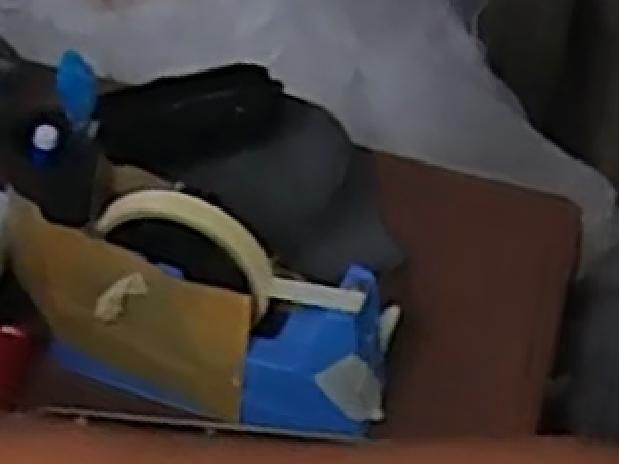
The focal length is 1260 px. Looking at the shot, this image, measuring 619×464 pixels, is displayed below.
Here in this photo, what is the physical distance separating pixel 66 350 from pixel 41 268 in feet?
0.14

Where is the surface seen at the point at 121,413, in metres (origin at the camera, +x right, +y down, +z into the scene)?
(-0.088, 0.086, 0.598)

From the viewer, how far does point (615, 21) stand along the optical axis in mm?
1324

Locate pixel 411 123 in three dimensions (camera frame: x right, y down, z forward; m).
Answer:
(0.072, -0.076, 0.883)

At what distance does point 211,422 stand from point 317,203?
14.8cm

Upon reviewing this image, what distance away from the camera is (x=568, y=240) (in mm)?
722

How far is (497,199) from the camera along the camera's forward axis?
0.71 m

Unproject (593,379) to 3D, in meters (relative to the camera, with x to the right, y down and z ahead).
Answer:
(0.162, 0.084, 0.713)

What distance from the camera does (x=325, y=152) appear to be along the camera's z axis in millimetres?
707

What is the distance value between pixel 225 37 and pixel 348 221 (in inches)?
9.69

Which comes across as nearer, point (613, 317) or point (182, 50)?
point (613, 317)

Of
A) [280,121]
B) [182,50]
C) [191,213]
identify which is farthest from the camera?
[182,50]

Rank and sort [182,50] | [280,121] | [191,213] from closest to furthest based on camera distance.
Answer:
[191,213], [280,121], [182,50]

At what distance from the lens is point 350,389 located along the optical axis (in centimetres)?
58.4

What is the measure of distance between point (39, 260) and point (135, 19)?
349 millimetres

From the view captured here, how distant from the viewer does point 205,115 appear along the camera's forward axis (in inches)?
26.68

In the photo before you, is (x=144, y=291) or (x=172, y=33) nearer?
(x=144, y=291)

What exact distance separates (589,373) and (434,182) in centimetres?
14.1

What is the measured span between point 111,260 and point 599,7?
886mm

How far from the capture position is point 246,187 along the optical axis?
0.68m

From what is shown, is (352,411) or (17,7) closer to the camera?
(352,411)

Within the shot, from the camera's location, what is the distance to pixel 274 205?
0.68m

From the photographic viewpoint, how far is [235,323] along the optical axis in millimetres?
570
